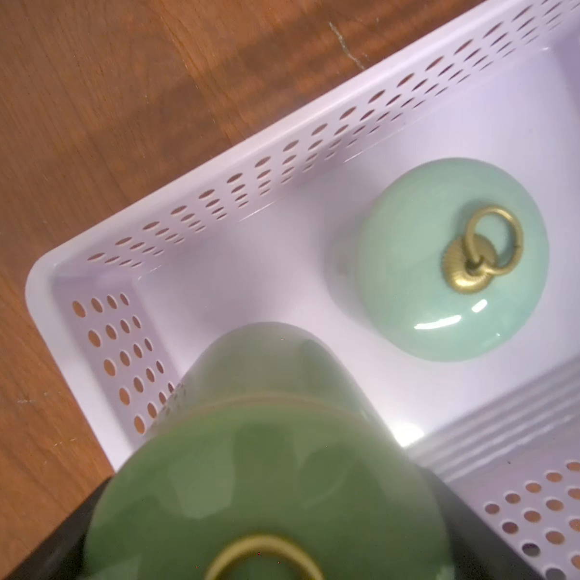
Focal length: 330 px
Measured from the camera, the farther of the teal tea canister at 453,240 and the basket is the basket.
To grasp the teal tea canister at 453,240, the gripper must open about 0.08 meters.
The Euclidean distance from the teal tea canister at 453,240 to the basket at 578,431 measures 0.20 meters.
